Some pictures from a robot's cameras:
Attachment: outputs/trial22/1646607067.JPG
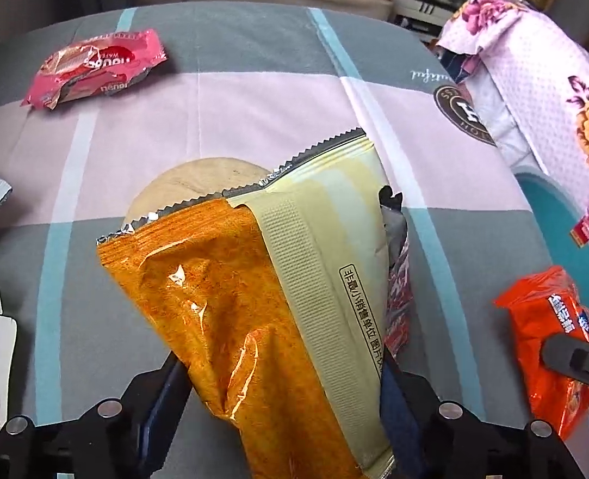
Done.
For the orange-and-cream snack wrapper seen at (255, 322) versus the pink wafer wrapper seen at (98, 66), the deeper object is the pink wafer wrapper.
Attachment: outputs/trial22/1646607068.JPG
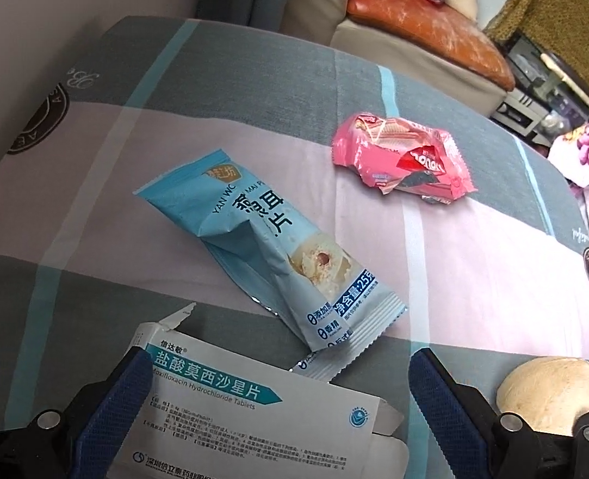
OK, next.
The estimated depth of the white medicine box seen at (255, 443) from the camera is 0.114 meters.
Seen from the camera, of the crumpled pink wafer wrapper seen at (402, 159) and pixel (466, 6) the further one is pixel (466, 6).
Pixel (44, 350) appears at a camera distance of 0.123 meters.
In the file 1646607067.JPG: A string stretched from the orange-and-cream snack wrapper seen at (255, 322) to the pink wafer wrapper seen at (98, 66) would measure 0.226 meters.
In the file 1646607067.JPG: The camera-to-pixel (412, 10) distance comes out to 1.098 meters.
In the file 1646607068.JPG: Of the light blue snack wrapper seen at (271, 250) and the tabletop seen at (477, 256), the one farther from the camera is the tabletop.
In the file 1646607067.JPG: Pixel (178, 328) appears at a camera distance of 0.093 meters.
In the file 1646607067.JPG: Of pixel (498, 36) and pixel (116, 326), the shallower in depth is pixel (116, 326).
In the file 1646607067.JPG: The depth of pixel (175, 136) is 0.194 meters.
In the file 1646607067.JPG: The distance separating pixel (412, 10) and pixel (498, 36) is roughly 0.849 meters.
